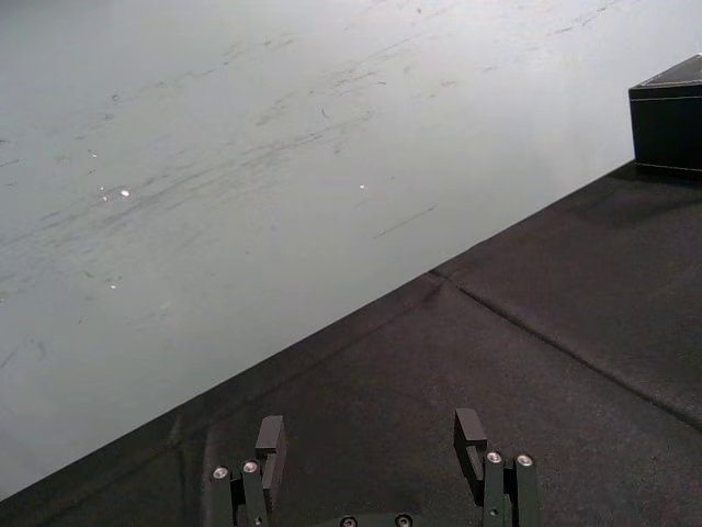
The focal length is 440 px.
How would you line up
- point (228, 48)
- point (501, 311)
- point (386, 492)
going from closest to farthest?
point (386, 492)
point (501, 311)
point (228, 48)

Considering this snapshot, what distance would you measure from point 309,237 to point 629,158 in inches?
22.61

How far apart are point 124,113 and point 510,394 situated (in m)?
0.567

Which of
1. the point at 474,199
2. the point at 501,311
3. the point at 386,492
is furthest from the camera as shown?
the point at 474,199

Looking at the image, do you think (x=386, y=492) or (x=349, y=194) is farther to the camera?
(x=349, y=194)

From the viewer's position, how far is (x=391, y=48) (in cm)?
60.6

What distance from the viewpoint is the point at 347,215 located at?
0.653 m

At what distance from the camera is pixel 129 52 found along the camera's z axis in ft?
1.824

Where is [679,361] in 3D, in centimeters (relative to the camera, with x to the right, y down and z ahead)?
(21.6, 6.5, 28.6)

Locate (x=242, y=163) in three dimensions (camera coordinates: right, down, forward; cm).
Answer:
(-15.5, -14.0, 60.3)

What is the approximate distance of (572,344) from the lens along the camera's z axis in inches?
13.66

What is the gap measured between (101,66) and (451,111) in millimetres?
480

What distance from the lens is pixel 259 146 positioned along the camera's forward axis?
0.603 metres

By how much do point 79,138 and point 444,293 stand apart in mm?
510

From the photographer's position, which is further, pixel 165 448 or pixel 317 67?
pixel 317 67

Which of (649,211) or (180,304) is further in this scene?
(180,304)

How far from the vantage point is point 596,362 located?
1.046 ft

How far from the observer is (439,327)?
1.470 ft

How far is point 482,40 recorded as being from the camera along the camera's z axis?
62.8 cm

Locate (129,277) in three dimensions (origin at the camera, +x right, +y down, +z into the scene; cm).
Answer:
(-31.8, 1.9, 61.3)

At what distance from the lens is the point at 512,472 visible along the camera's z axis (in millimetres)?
137

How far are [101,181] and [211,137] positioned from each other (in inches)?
6.19

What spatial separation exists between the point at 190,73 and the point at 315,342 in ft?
1.273
